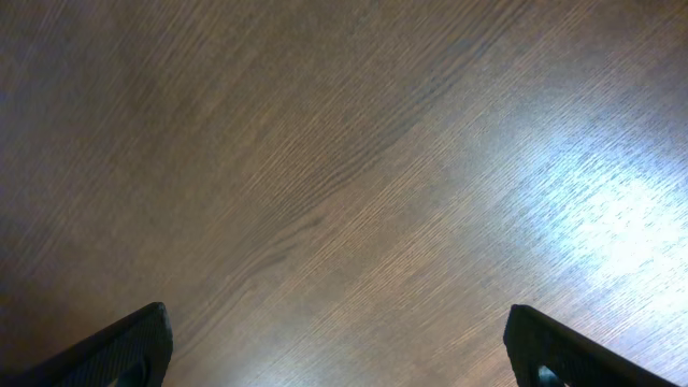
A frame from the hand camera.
range offset the point at (37,270) behind the point at (545,227): 4.9 centimetres
range offset the point at (482,31) behind the point at (147,338): 18.4 centimetres
the point at (627,343) depth estimate: 33.2 centimetres
the point at (627,343) / the point at (37,270) distance: 59.2 centimetres
depth of the point at (466,168): 29.7 centimetres
camera range to the point at (653,224): 29.9 centimetres
line length the point at (466,168) to the point at (545,227): 9.1 centimetres
Distance (the point at (147,338), the point at (482,31)): 28.8 centimetres
